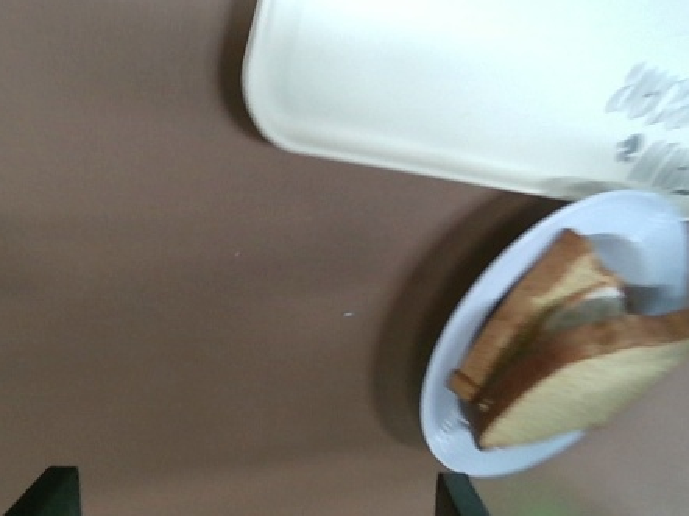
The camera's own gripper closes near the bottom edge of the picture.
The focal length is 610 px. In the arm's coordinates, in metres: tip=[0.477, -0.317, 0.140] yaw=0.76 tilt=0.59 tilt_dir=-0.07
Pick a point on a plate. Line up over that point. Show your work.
Plate: pixel (641, 236)
Going straight down, the gripper lands at: (145, 274)
Offset right in the image ≈ 0.299 m
Offset up in the image ≈ -0.032 m, ignoring height (the point only appears above the landing spot because of the viewpoint)
Image right, in the arm's axes = (cos(yaw), sin(yaw)) = (cos(0.76), sin(0.76)) = (0.725, 0.689)
Image up, in the arm's axes = (-sin(yaw), cos(yaw)) = (-0.689, 0.725)
Move = offset right * image right + offset up * image up = 0.299 * (0.725, 0.689) + (-0.032) * (-0.689, 0.725) = (0.239, 0.183) m
Goal = tip + move = (0.477, -0.317) + (0.239, 0.183) = (0.716, -0.134) m
Length of the move = sqrt(0.239^2 + 0.183^2) = 0.301 m
Lined up to begin with (within 0.02 m)? 0.301 >= 0.02, so no
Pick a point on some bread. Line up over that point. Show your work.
Bread: pixel (568, 272)
Going straight down, the gripper lands at: (145, 274)
Offset right in the image ≈ 0.220 m
Offset up in the image ≈ -0.030 m
Image right, in the arm's axes = (cos(yaw), sin(yaw)) = (cos(0.76), sin(0.76)) = (0.725, 0.689)
Image up, in the arm's axes = (-sin(yaw), cos(yaw)) = (-0.689, 0.725)
Move = offset right * image right + offset up * image up = 0.220 * (0.725, 0.689) + (-0.030) * (-0.689, 0.725) = (0.180, 0.130) m
Goal = tip + move = (0.477, -0.317) + (0.180, 0.130) = (0.657, -0.187) m
Length of the move = sqrt(0.180^2 + 0.130^2) = 0.222 m
Lined up to begin with (within 0.02 m)? 0.222 >= 0.02, so no
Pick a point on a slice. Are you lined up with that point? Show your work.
Slice: pixel (582, 373)
Going straight down, the gripper lands at: (145, 274)
Offset right in the image ≈ 0.203 m
Offset up in the image ≈ -0.070 m
Image right, in the arm's axes = (cos(yaw), sin(yaw)) = (cos(0.76), sin(0.76)) = (0.725, 0.689)
Image up, in the arm's axes = (-sin(yaw), cos(yaw)) = (-0.689, 0.725)
Move = offset right * image right + offset up * image up = 0.203 * (0.725, 0.689) + (-0.070) * (-0.689, 0.725) = (0.195, 0.089) m
Goal = tip + move = (0.477, -0.317) + (0.195, 0.089) = (0.672, -0.228) m
Length of the move = sqrt(0.195^2 + 0.089^2) = 0.214 m
Lined up (within 0.02 m)? 0.214 >= 0.02, so no
